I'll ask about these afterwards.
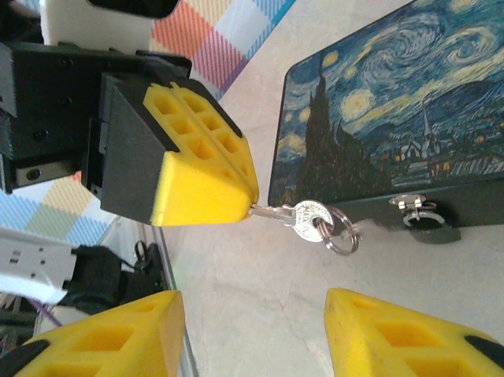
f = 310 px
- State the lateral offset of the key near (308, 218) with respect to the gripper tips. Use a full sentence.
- Measured left/right from the fingertips, the key near (308, 218) sits 2.2 cm to the right.
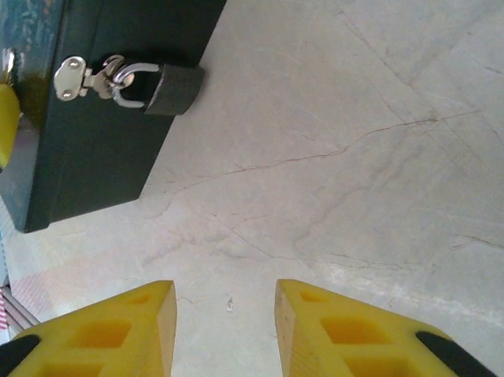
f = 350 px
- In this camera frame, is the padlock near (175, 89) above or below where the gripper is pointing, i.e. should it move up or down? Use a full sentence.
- In the camera picture, the vertical way to aim at the padlock near (175, 89) is up.
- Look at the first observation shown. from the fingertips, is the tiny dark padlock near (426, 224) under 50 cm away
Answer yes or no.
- yes
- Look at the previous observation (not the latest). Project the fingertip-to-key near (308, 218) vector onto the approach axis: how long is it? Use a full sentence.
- The approach depth from the fingertips to the key near (308, 218) is about 3.6 cm.
